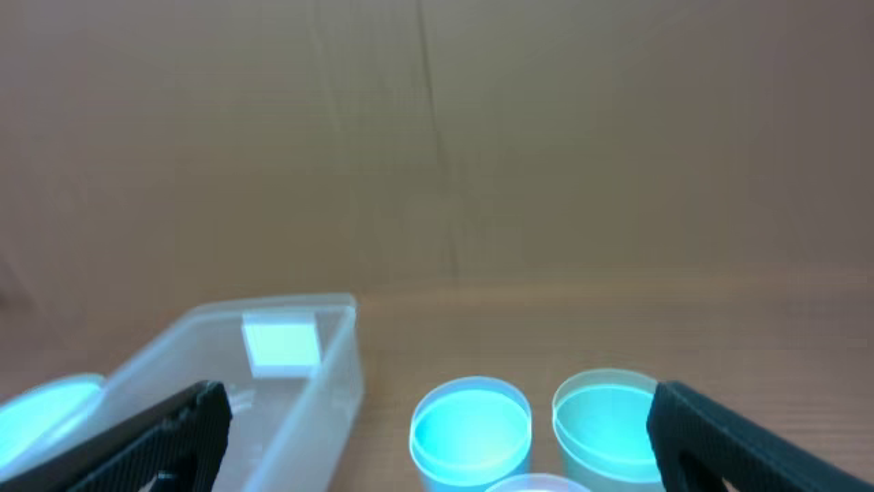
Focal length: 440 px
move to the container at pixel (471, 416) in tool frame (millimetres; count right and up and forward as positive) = [+26, -167, +161]
